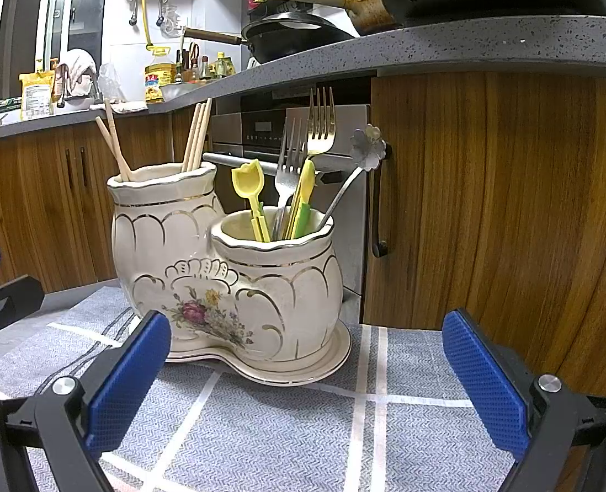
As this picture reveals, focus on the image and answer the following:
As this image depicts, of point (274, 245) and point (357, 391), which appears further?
point (357, 391)

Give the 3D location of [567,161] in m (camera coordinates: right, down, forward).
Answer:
(0.241, -0.071, 0.232)

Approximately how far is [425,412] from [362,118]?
0.367 metres

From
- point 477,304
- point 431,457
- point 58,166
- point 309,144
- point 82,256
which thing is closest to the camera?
point 431,457

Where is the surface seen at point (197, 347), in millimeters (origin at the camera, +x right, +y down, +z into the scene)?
(-81, 80, 247)

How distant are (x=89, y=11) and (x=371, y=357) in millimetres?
2185

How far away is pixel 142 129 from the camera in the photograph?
1178 millimetres

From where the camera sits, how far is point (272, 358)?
0.217 meters

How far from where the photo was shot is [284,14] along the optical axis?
0.861 meters

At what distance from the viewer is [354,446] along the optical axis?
0.610 feet

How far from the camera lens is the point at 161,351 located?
103 millimetres

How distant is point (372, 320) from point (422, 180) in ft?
0.783

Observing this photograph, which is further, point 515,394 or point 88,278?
point 88,278

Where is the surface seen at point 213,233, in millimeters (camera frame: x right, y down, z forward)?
(-57, -8, 212)

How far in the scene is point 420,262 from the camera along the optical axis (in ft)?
1.360

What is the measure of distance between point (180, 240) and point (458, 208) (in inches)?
11.43

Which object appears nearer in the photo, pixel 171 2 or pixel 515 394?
pixel 515 394

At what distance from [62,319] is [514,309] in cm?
49.1

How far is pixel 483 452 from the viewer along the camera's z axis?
16.4cm

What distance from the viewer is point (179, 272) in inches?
8.34

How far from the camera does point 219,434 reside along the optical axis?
0.642ft

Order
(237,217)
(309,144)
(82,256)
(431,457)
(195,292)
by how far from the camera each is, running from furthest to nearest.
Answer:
(82,256)
(309,144)
(237,217)
(195,292)
(431,457)

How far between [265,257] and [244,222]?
6.2 centimetres
